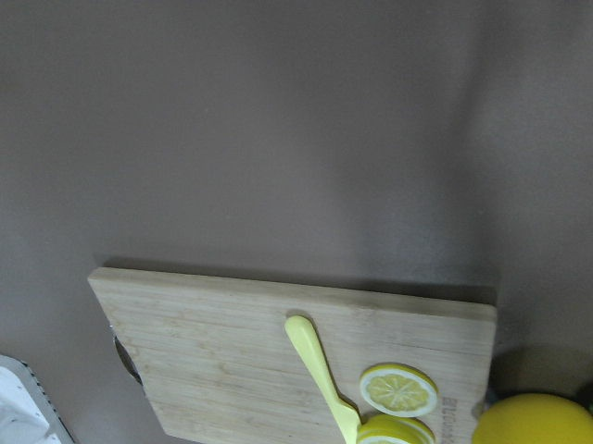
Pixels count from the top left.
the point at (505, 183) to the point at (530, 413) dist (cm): 16.9
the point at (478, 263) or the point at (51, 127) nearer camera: point at (478, 263)
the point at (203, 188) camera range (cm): 30.5
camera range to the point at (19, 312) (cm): 48.2
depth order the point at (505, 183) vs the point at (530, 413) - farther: point at (530, 413)
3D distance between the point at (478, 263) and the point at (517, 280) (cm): 2.6
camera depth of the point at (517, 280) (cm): 27.0
